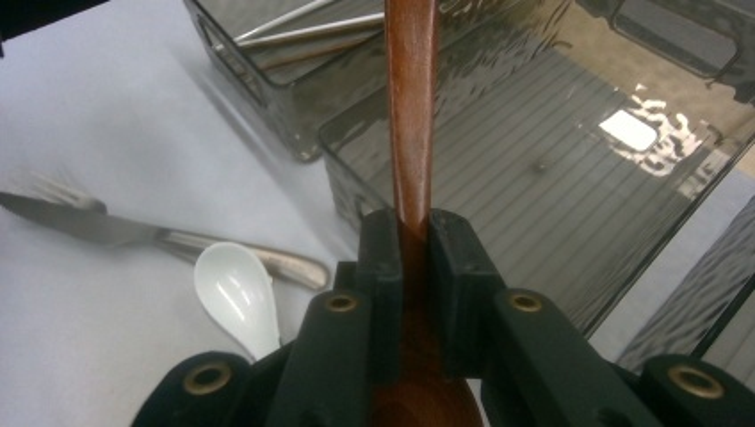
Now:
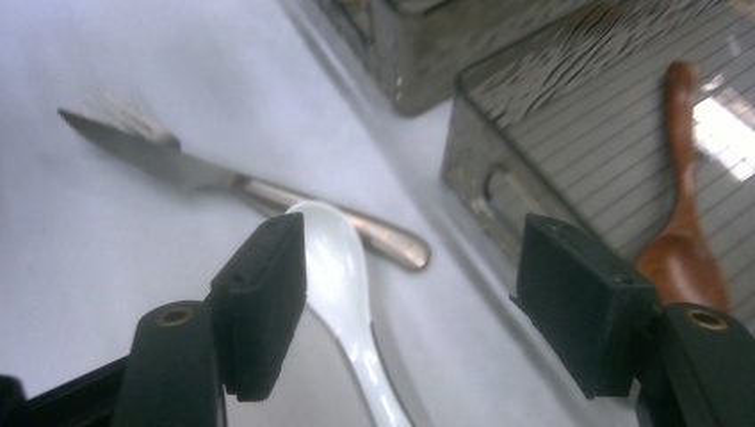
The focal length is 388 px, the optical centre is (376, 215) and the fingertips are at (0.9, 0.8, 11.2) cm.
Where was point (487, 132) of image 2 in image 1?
[345, 171]
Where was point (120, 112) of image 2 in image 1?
[46, 186]
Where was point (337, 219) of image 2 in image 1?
[245, 255]
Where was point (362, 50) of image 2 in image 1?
[261, 112]
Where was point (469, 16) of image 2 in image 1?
[334, 81]
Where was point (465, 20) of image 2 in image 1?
[332, 84]
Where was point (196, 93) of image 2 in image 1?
[119, 162]
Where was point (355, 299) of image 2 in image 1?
[264, 319]
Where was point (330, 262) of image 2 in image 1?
[241, 291]
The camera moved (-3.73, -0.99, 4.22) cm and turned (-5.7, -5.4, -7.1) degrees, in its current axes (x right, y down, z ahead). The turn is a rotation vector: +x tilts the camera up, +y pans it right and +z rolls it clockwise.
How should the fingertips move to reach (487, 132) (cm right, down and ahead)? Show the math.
Match in image 1: (345, 171)
Lens distortion: small
Without the rotation = (345, 171) rotated by (5.7, 5.4, 7.1) degrees = (390, 130)
Parallax in x = 390 − 487 = -97 px
Pixels from centre = 390 − 376 = 14 px
Depth = (focal length × move right − pixels from centre × move ahead) / parallax = (388 × (-3.73) − 14 × 4.22) / (-97) = (-1447.24 − 59.08) / (-97) = -1506.32 / (-97) = 15.5 cm
Right of the camera = (x − centre x) × depth / focal length = (487 − 376) × 15.5 / 388 = 4.4 cm
Down from the camera = (y − centre y) × depth / focal length = (132 − 215) × 15.5 / 388 = -3.3 cm
From the fingertips = (right, down, depth) − fingertips = (4.4, -3.3, 15.5) − (0.9, 0.8, 11.2) = (3.5, -4.1, 4.3) cm
Between the fingers? no
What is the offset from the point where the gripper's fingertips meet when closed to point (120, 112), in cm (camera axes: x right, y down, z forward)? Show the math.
Match in image 1: (46, 186)
Lens distortion: small, but there's too little parallax to triangulate reliably
Estimated depth ≈ 24.1 cm
Right of the camera ≈ -16.1 cm
Down from the camera ≈ -6.4 cm
From the fingertips = (right, down, depth) − fingertips = (-16.1, -6.4, 24.1) − (0.9, 0.8, 11.2) = (-17.0, -7.2, 12.9) cm
Between the fingers? no
